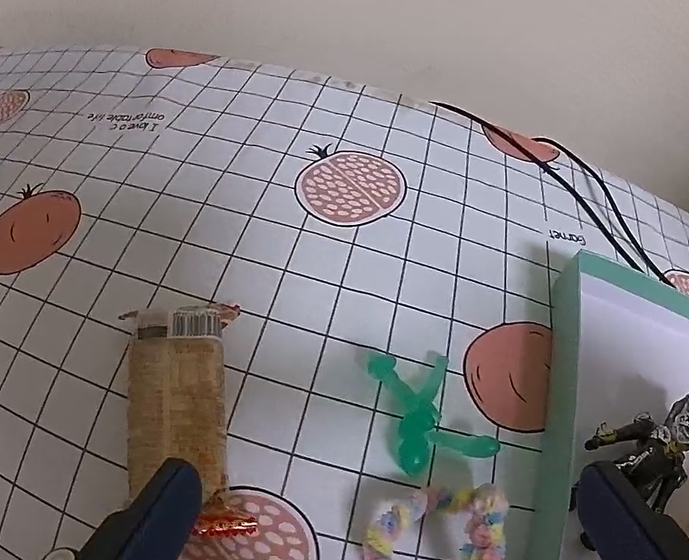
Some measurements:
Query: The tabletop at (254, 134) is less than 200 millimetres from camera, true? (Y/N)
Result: N
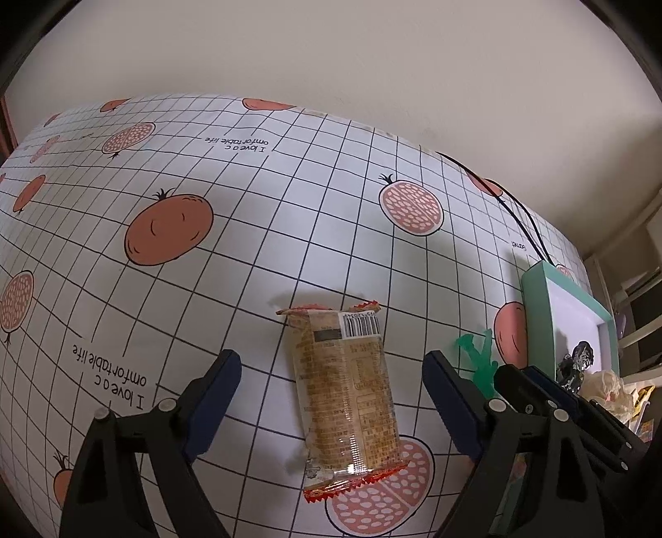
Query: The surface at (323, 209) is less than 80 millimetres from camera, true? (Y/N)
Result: N
